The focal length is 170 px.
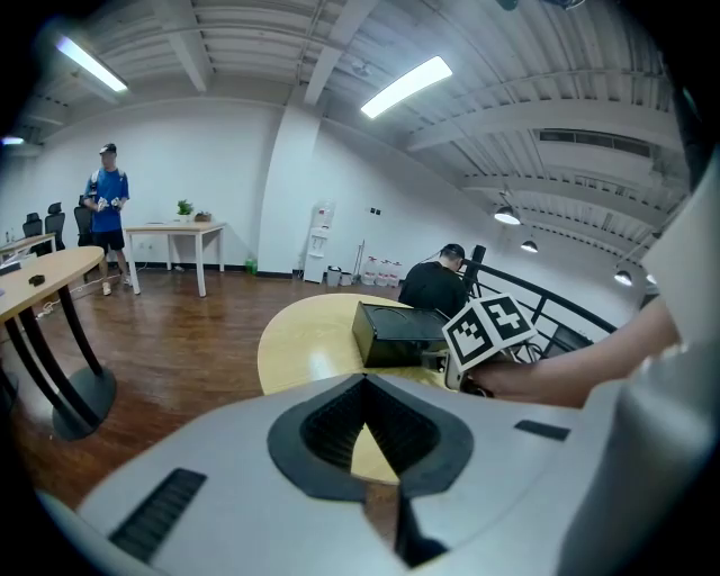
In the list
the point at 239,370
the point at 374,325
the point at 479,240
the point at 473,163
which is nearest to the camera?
the point at 374,325

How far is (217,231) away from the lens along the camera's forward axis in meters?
2.027

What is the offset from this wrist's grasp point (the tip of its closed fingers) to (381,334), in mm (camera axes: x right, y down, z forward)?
(29, 32, 211)

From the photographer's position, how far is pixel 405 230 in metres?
3.400

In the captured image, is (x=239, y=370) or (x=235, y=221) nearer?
(x=239, y=370)

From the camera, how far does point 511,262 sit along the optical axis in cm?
433.0

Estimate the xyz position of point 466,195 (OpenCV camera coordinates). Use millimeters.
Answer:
(2609, -2409, 3571)

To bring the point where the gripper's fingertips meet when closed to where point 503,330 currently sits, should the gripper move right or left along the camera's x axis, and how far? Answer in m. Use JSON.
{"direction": "right", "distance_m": 0.136}

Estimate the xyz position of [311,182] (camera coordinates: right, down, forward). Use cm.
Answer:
(-81.4, -170.5, 236.3)

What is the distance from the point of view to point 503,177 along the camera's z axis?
2552 millimetres

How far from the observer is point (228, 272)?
7.342 ft

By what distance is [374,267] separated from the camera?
331.5 cm

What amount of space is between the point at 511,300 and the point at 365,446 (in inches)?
10.30

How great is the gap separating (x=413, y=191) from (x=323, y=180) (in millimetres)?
1824

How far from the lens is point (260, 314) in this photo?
1.576m

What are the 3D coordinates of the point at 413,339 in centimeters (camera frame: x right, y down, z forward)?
(10.3, 9.9, 33.2)

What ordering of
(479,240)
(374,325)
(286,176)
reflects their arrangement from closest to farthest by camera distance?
(374,325)
(286,176)
(479,240)

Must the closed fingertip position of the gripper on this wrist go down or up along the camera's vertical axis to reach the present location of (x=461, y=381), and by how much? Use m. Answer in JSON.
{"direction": "down", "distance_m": 0.068}

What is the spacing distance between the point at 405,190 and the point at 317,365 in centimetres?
360.6

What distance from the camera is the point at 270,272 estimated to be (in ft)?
8.174

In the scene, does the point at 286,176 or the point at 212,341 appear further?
the point at 286,176

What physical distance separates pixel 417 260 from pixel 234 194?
3.734 metres

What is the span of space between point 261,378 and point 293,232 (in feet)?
8.519

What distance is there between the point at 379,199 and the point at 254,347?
9.887ft

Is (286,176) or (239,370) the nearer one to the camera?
(239,370)

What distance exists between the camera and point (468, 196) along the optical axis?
11.811 feet

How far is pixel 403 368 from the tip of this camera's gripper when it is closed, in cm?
26.7
